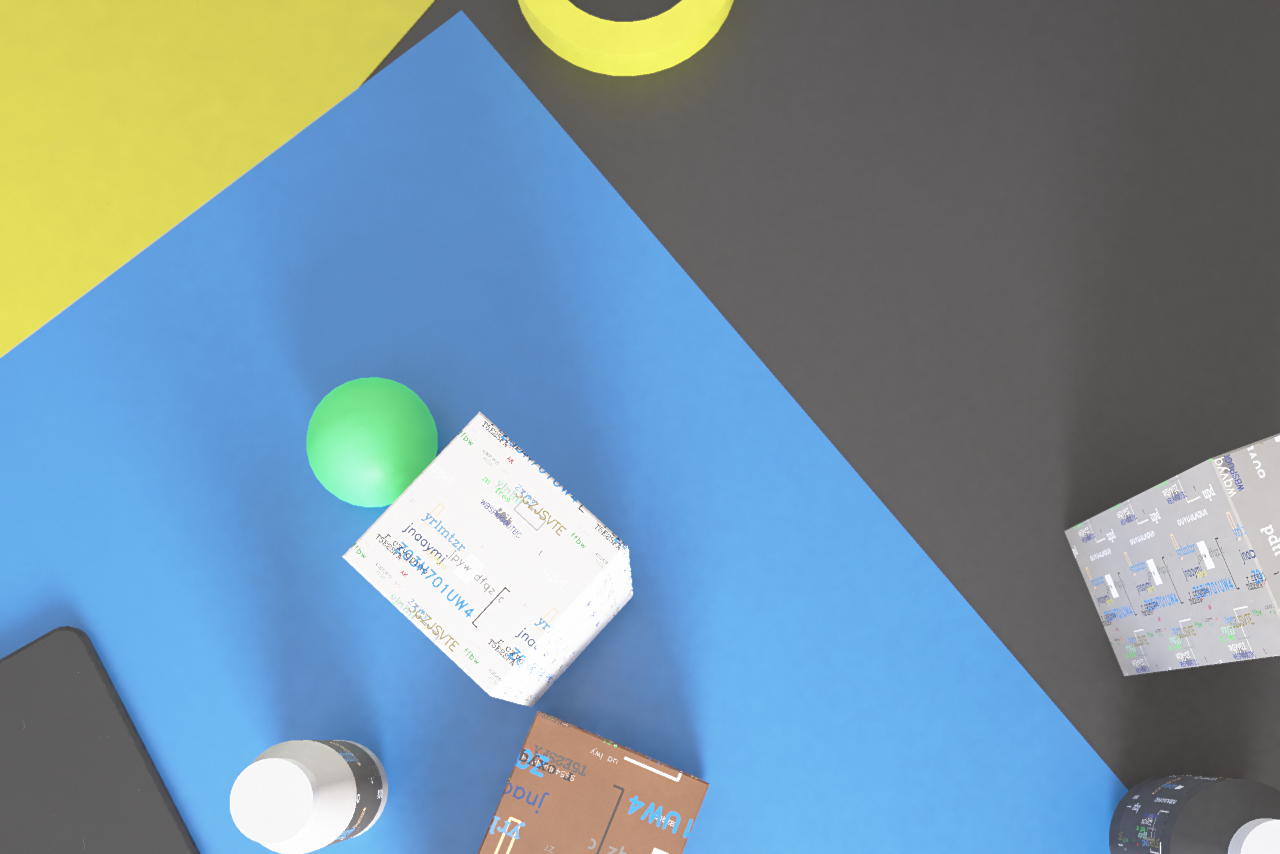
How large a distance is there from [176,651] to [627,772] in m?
0.216

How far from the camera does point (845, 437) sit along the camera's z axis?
0.743m

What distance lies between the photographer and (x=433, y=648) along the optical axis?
0.725m

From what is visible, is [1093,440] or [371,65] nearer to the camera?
[1093,440]

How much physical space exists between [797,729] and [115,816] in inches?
11.74

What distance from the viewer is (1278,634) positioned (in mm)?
538

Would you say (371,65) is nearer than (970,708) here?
No

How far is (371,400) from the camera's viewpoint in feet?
2.271

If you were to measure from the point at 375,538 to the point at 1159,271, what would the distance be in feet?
1.338

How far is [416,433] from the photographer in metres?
0.696

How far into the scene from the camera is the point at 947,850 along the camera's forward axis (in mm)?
708

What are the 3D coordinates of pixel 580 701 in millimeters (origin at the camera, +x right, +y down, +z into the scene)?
(-26, 121, 721)

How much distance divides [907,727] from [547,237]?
0.276 meters

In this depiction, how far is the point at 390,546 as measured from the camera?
0.541 metres

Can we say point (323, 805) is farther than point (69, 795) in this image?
No

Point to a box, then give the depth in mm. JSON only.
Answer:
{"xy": [497, 564], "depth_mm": 540}

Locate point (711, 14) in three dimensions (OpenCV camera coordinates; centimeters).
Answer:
(3.3, -19.1, 75.6)

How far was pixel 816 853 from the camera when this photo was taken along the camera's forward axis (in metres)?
0.708
